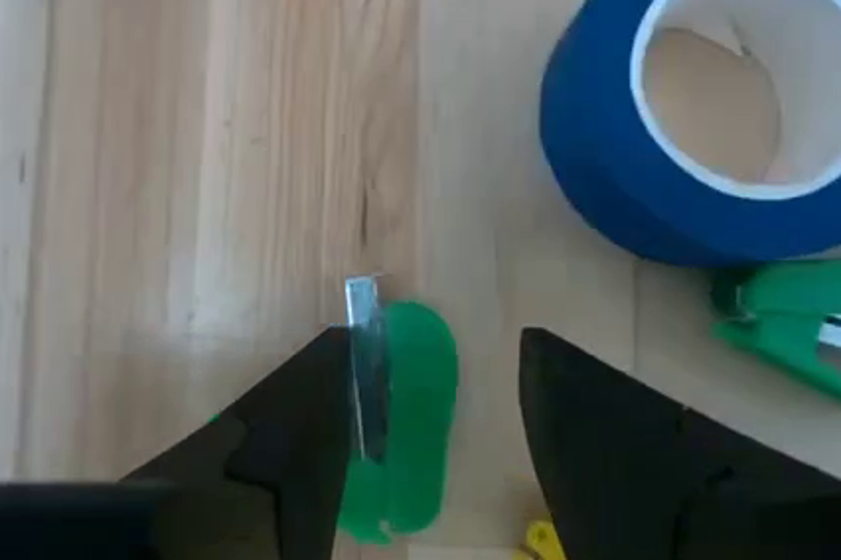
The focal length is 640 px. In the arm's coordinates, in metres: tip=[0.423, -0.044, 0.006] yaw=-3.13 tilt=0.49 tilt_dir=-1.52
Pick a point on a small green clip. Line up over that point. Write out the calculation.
Small green clip: pixel (397, 415)
Going straight down, the gripper lands at: (440, 354)
Error right in the image ~ -0.007 m
Error up in the image ~ -0.010 m
Image right, in the arm's axes = (cos(yaw), sin(yaw)) = (cos(-3.13), sin(-3.13)) = (-1.000, -0.012)
Image up, in the arm's axes = (-sin(yaw), cos(yaw)) = (0.012, -1.000)
Move = error right * image right + error up * image up = -0.007 * (-1.000, -0.012) + (-0.010) * (0.012, -1.000) = (0.007, 0.010) m
New position = tip + move = (0.423, -0.044) + (0.007, 0.010) = (0.430, -0.034) m
Length of the move = sqrt(0.007**2 + 0.010**2) = 0.012 m
Lined up before moving (within 0.02 m)? 0.012 < 0.02, so yes
